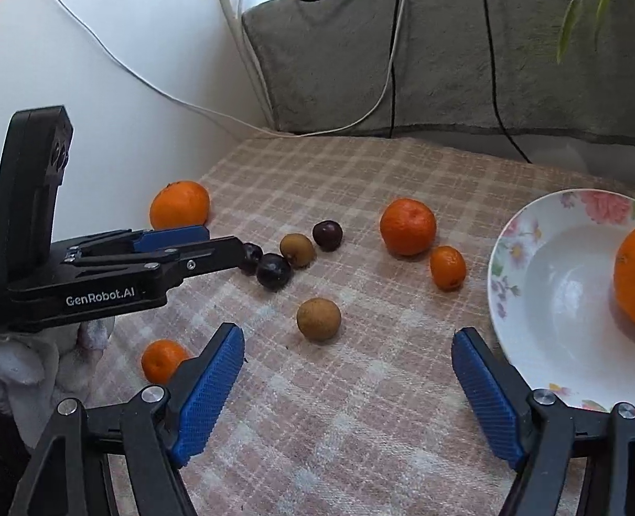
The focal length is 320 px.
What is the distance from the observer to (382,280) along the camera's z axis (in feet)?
0.739

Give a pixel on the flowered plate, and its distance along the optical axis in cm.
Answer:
(541,291), 16.3 cm

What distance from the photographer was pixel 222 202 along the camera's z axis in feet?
1.225

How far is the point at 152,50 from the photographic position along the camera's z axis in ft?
1.027

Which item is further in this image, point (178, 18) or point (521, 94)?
point (178, 18)

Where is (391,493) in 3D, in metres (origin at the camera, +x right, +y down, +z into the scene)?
(0.034, 0.118, 0.126)

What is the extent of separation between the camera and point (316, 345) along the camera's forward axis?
20.5 centimetres

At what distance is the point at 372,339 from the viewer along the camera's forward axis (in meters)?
0.196

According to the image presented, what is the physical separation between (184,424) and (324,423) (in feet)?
0.379

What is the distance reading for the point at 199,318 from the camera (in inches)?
9.90

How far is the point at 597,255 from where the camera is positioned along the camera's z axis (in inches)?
6.33

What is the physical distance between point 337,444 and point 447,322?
9.9 cm

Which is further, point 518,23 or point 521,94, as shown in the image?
point 521,94

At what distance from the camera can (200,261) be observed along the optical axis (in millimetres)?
171

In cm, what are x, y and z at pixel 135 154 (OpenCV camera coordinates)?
(-23.6, -12.8, 35.1)

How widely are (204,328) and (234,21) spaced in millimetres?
420

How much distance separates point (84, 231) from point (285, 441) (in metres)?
0.340

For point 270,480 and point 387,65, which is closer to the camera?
point 270,480
